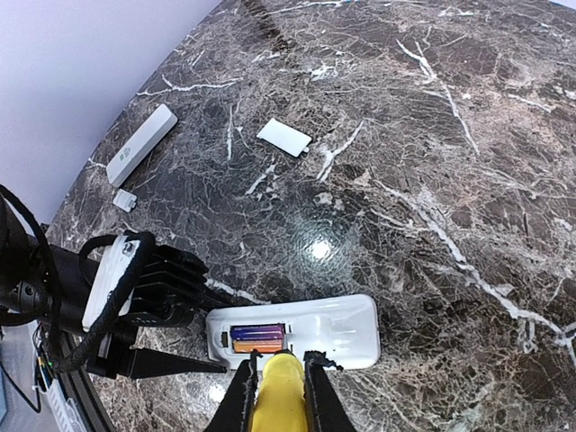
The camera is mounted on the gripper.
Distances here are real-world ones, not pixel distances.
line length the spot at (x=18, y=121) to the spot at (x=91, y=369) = 53.2 cm
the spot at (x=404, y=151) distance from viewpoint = 23.4 cm
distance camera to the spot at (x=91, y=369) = 14.9 cm
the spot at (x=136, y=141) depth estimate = 41.0 cm
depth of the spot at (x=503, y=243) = 17.2 cm
